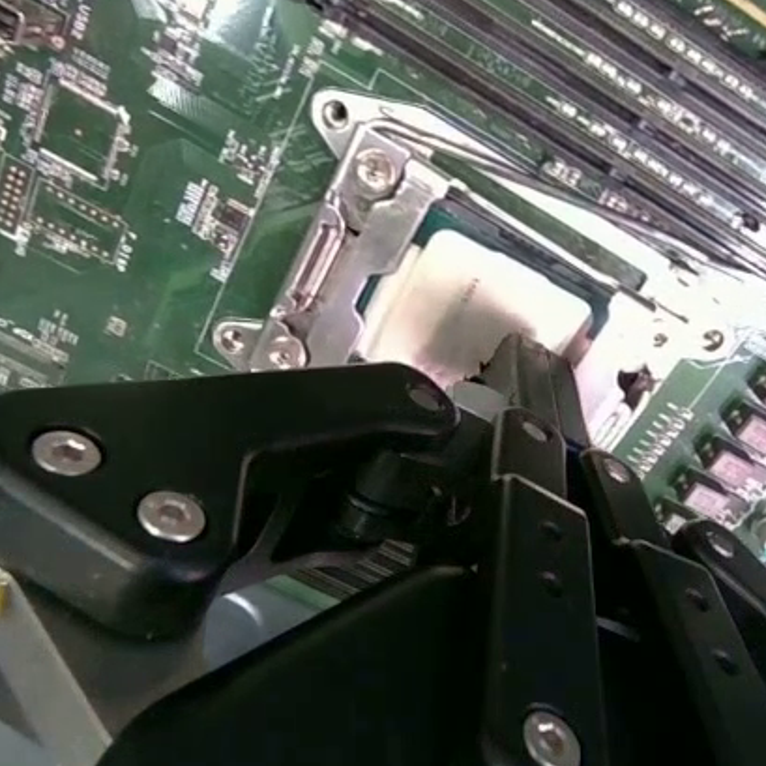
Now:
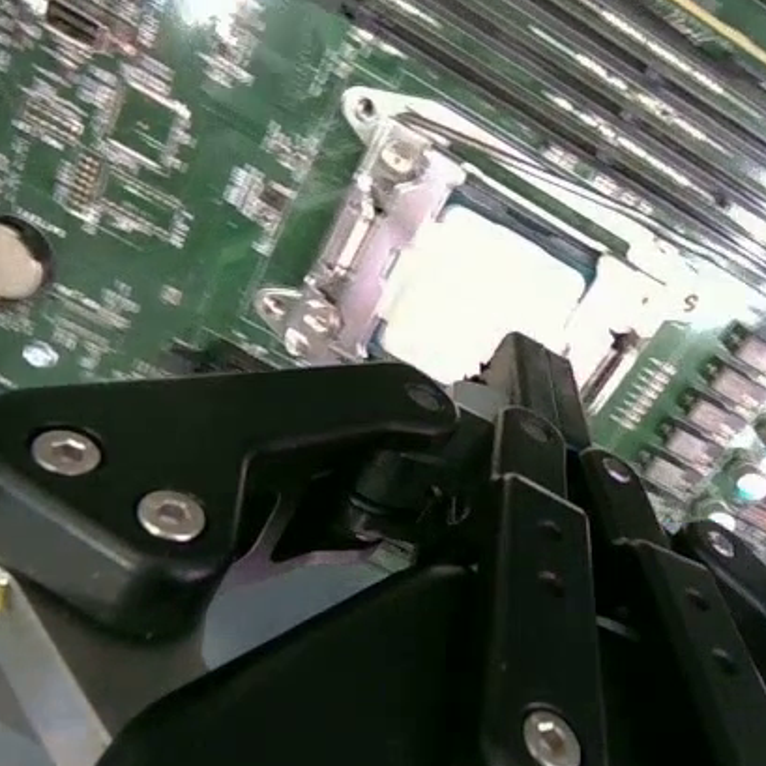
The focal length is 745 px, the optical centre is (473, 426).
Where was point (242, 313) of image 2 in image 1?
[197, 347]
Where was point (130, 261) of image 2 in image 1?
[67, 286]
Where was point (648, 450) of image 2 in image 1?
[662, 503]
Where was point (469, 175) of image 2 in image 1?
[456, 191]
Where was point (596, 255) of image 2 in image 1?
[605, 288]
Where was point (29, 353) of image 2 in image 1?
out of view
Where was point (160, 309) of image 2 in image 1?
[103, 342]
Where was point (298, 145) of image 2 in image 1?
[256, 154]
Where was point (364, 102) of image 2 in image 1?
[334, 105]
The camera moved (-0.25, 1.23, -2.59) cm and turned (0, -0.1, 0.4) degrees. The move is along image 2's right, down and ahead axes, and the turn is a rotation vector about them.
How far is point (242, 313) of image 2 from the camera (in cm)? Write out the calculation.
Same point in image 1: (197, 347)
Lens distortion: small
Without the rotation = (197, 347) rotated by (0, 0.1, -0.4) degrees = (198, 349)
Disparity in x = 198 − 242 = -44 px
Pixels from centre = 198 − 473 = -275 px
Depth = (focal length × move right − pixels from centre × move ahead) / disparity = (745 × (-0.25) − (-275) × (-2.59)) / (-44) = (-186.25 − 712.25) / (-44) = -898.5 / (-44) = 20.4 cm
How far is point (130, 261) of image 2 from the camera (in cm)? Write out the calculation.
Same point in image 1: (67, 286)
Lens distortion: small
Without the rotation = (67, 286) rotated by (0, 0.1, -0.4) degrees = (68, 289)
Disparity in x = 68 − 130 = -62 px
Pixels from centre = 68 − 473 = -405 px
Depth = (focal length × move right − pixels from centre × move ahead) / disparity = (745 × (-0.25) − (-405) × (-2.59)) / (-62) = (-186.25 − 1048.95) / (-62) = -1235.2 / (-62) = 19.9 cm
